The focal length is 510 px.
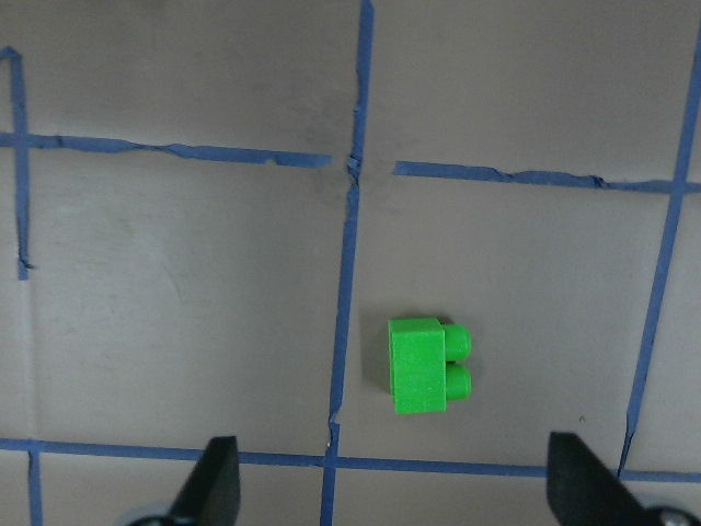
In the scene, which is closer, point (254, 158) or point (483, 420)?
point (254, 158)

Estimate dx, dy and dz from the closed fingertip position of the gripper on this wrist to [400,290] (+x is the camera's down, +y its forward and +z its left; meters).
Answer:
(-0.036, 0.226, -0.022)

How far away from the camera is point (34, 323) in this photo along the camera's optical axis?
1.273ft

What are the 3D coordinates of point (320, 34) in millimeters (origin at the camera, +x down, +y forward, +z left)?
(-155, 348, 25)

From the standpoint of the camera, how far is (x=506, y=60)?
353mm

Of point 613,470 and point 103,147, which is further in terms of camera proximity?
point 613,470

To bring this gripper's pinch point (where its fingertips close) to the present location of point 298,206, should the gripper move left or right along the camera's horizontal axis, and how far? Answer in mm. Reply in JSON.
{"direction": "left", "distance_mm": 54}

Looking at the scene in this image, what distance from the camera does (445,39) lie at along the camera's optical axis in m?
0.35

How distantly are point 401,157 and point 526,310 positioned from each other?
152 mm

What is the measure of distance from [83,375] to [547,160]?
15.35 inches

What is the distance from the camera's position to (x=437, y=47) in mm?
351

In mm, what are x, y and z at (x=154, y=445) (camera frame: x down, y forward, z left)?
(151, 411, 164)

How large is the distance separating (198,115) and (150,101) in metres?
0.04

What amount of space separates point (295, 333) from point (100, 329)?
15.0 cm

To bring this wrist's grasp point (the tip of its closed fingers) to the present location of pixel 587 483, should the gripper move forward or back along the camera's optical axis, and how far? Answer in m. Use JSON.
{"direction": "back", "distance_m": 0.039}

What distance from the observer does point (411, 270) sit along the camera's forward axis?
1.256 ft

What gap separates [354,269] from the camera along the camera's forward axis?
1.254 feet

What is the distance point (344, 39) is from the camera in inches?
13.73

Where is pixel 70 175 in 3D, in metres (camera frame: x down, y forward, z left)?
(-0.061, 0.365, 0.207)

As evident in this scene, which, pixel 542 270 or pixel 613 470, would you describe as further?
pixel 613 470

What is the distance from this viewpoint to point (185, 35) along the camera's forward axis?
1.139 ft

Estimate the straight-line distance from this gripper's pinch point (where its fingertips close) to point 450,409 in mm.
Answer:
262

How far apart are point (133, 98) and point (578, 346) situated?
1.248 feet

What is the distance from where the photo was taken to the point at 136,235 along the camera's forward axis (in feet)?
1.23

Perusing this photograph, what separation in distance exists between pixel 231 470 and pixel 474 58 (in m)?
0.32
